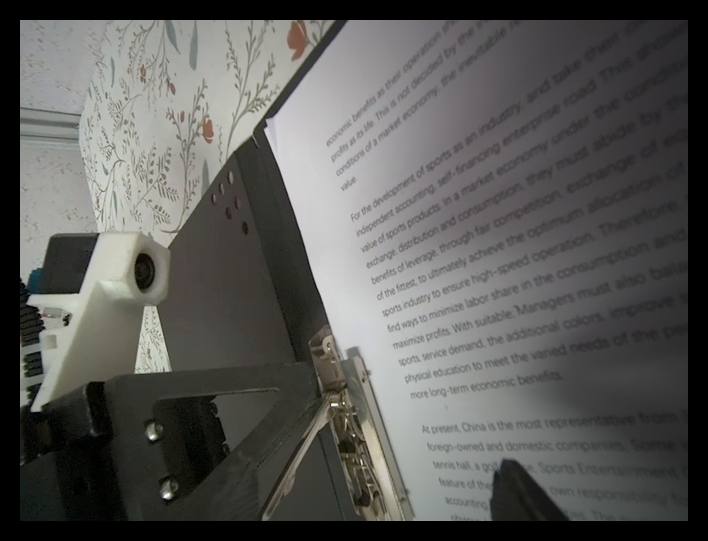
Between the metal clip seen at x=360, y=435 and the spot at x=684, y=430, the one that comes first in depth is the spot at x=684, y=430.
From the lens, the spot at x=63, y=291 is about 16.9 cm away.
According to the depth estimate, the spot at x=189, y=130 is 27.0 cm from the camera.
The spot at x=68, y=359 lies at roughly 15.2 cm from the camera.
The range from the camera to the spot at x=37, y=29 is 42.1 cm.
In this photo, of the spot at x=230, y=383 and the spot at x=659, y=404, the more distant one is the spot at x=230, y=383.
